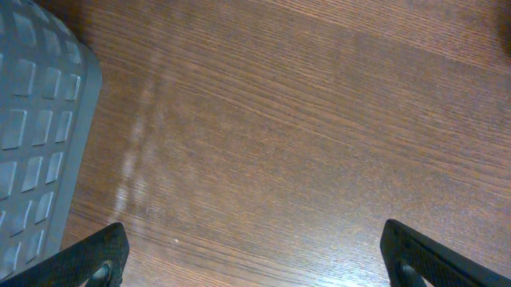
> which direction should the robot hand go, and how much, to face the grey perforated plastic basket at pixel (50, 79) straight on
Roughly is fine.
Left 148mm; up 33mm
